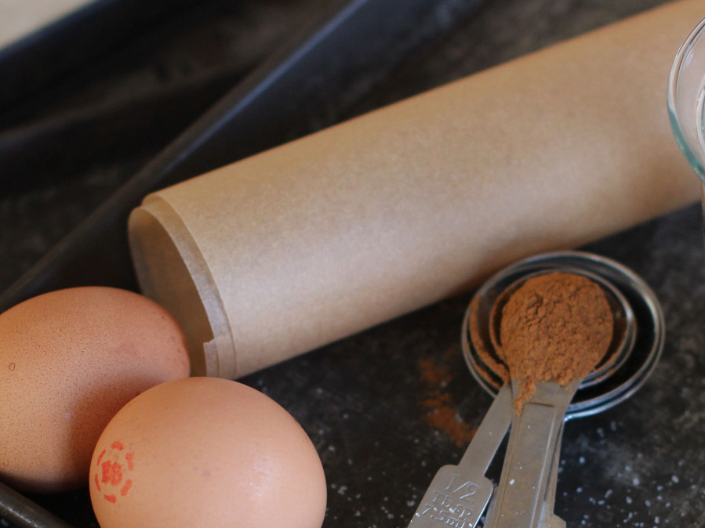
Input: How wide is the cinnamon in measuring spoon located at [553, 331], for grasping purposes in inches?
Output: 1.0 in
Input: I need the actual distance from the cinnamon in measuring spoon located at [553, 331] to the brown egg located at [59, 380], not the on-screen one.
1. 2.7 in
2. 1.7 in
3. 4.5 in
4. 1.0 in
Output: 3
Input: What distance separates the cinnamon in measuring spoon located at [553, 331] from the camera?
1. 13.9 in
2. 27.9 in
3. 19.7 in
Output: 1
